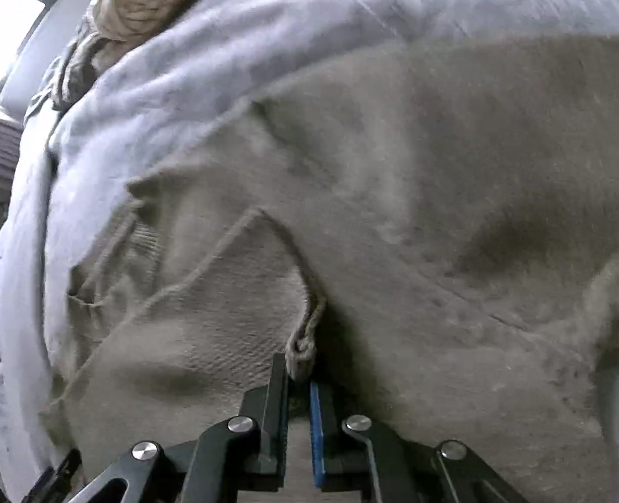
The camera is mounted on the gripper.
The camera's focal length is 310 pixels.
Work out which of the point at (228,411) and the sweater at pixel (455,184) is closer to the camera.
sweater at pixel (455,184)
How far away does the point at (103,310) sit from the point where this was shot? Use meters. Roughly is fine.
0.21
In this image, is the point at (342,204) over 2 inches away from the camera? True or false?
True.
